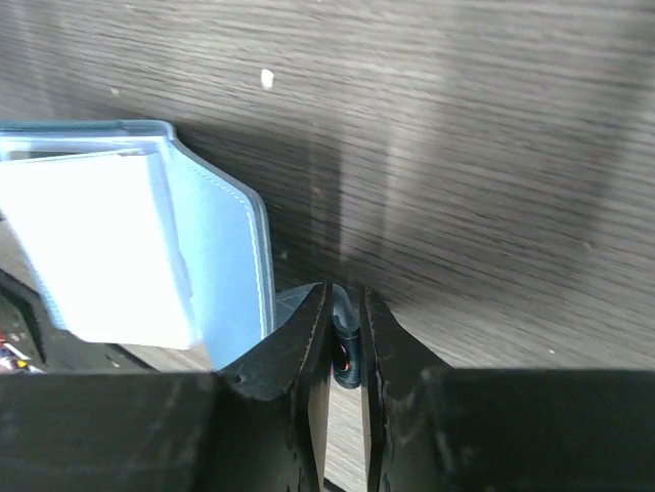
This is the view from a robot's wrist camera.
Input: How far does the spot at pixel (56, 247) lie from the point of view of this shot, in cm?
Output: 18.4cm.
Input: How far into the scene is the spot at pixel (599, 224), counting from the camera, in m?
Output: Maybe 0.099m.
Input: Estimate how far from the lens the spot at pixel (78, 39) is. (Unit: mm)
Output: 178mm.
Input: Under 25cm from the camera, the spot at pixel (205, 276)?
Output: Yep.
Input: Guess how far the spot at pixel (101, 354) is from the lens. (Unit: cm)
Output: Around 32.1cm.
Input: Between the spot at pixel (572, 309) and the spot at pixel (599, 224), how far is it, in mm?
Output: Around 25mm, point to point.
